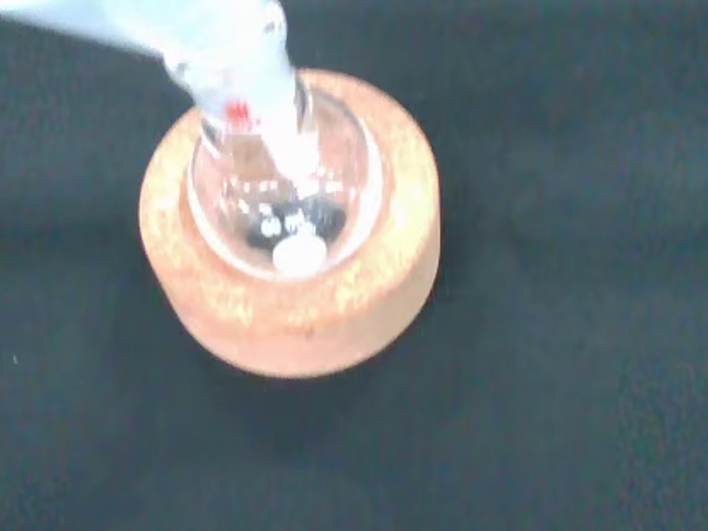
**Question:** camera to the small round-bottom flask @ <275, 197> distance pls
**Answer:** 25.0 cm.

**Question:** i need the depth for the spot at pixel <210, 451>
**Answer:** 26.8 cm.

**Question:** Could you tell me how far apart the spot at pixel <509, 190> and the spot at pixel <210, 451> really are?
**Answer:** 11.0 cm.

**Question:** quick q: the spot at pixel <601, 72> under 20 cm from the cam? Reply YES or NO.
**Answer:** NO.

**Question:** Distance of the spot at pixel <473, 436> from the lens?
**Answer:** 26.6 cm.

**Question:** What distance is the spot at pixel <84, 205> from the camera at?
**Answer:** 30.5 cm.

